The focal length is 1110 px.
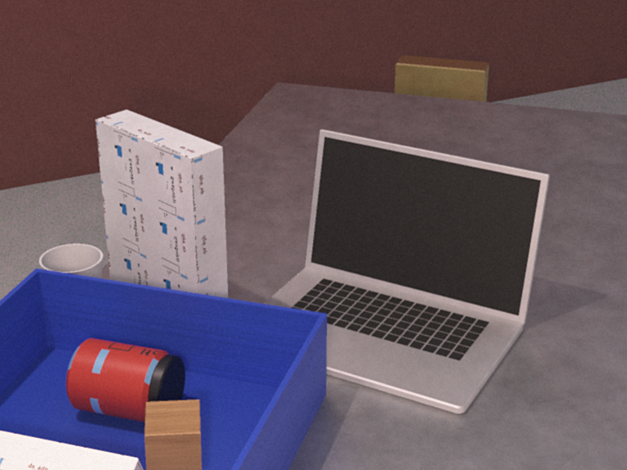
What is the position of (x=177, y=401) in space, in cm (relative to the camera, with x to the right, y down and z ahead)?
(-14.3, 17.5, 116.3)

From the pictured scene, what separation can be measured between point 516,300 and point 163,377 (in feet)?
1.723

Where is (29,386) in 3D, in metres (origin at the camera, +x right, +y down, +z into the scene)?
(-0.364, 0.194, 1.424)

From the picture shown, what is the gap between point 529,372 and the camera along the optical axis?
146.0 centimetres

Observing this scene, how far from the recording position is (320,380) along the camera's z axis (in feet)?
4.511

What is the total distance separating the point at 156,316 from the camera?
1.430m

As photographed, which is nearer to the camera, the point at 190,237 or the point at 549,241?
the point at 190,237

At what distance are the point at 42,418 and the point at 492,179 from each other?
67.5cm

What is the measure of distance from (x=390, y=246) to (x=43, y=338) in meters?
0.508

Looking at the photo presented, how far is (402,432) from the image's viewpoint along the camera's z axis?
1342 mm

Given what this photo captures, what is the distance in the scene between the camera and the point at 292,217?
1878mm

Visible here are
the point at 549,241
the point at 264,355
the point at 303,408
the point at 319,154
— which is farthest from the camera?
the point at 549,241

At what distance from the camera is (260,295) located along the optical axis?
164.1 centimetres

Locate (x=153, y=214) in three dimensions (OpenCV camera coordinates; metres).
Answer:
(-0.212, -0.027, 1.470)

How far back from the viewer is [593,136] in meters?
2.216

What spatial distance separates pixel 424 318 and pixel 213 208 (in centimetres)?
34.8

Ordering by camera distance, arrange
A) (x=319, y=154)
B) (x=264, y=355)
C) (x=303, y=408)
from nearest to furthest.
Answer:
1. (x=303, y=408)
2. (x=264, y=355)
3. (x=319, y=154)

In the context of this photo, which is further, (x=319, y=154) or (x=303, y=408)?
(x=319, y=154)

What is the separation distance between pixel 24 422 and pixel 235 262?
481 millimetres

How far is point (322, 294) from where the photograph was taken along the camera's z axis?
1617 mm

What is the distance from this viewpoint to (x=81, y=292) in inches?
57.05

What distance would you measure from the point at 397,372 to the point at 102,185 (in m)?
0.480
